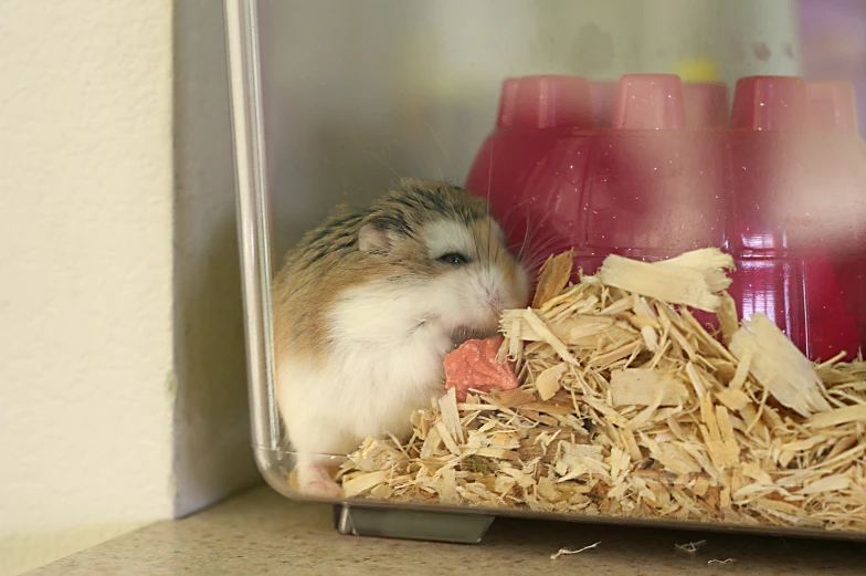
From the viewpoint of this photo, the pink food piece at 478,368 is 24.9cm away.
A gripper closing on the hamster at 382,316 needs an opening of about 3.2cm.
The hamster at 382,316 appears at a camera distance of 25.6cm.
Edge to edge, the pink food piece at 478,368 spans 1.1cm.
